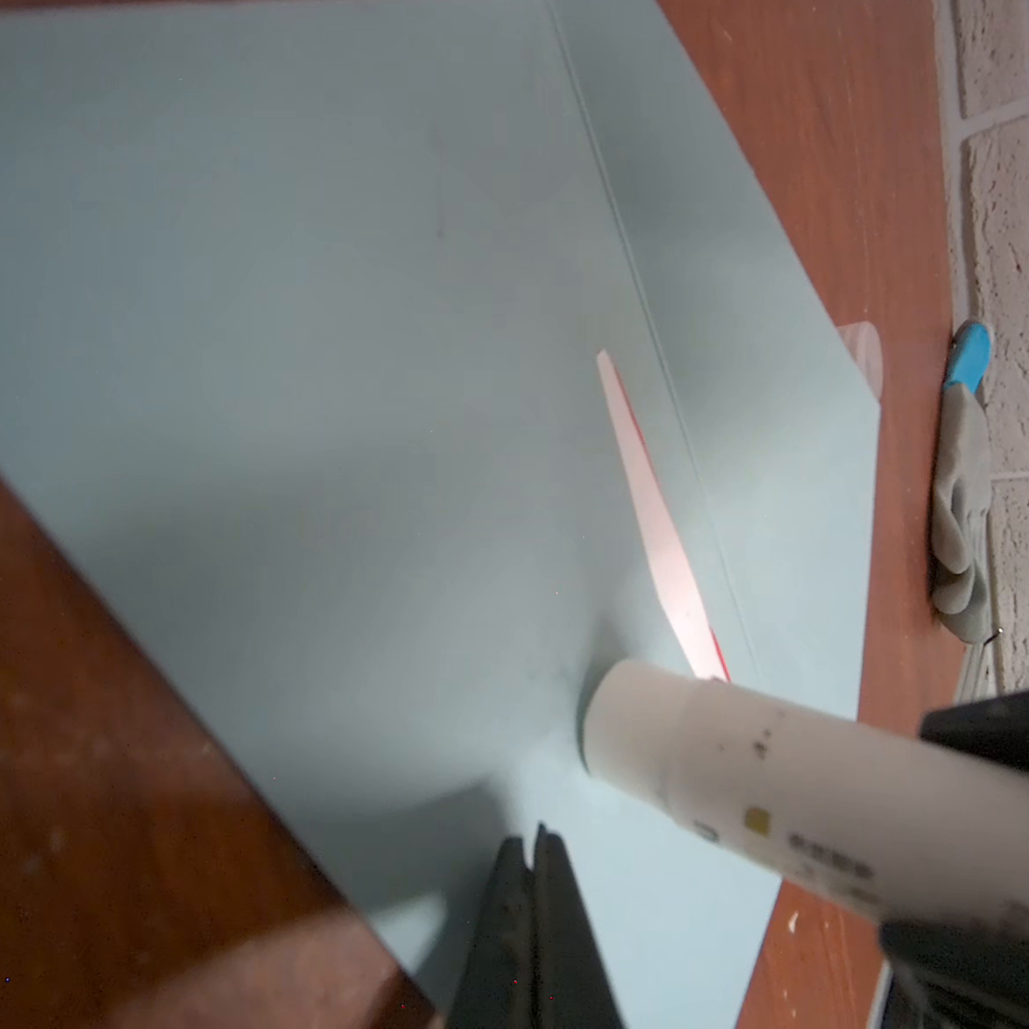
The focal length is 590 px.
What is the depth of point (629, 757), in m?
0.107
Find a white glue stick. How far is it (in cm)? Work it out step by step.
Pixel: (902, 826)
Edge pixels: (970, 925), (1015, 770)
Apparent size = √((1015 - 970)² + (925 - 770)²) = 161 px
True size ≈ 1.9 cm
Depth = focal length × true size / apparent size = 590 × 1.9 / 161 = 7.0 cm
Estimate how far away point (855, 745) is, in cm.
8.8
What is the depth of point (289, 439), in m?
0.074
